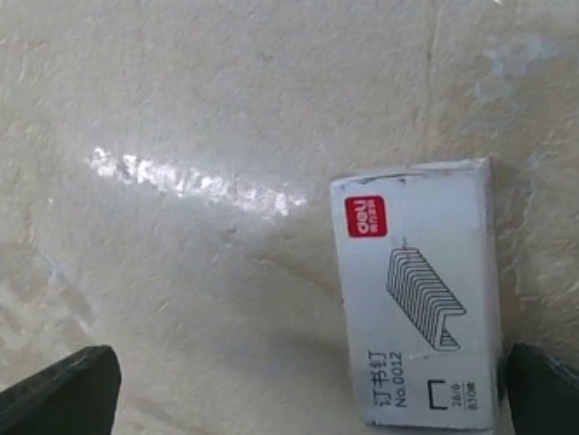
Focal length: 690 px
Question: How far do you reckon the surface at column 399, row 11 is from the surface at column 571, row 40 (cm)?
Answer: My estimate is 3.4 cm.

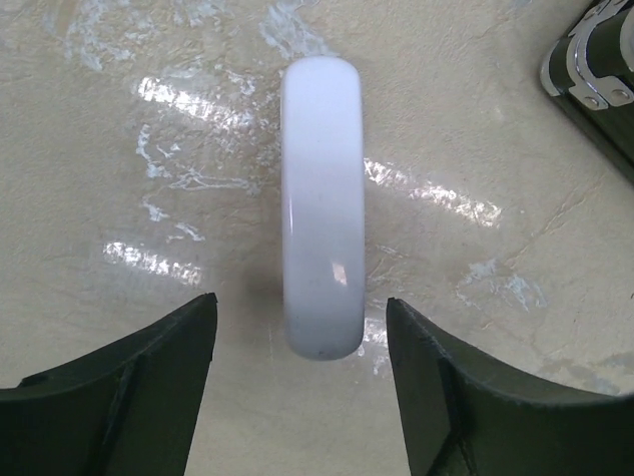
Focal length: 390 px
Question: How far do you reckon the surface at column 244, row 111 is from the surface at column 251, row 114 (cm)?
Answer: My estimate is 0.3 cm.

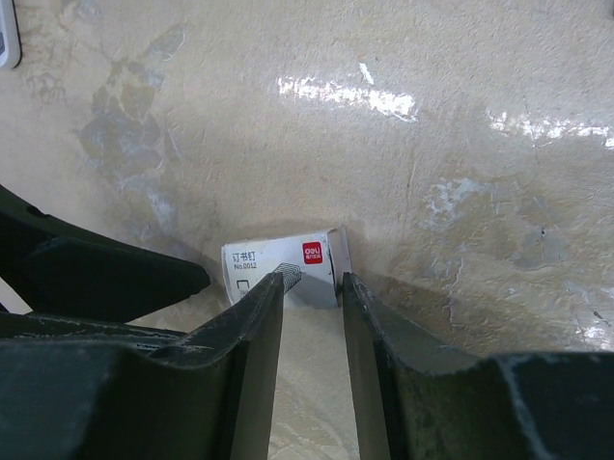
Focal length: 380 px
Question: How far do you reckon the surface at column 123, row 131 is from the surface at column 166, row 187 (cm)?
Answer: My estimate is 4.9 cm.

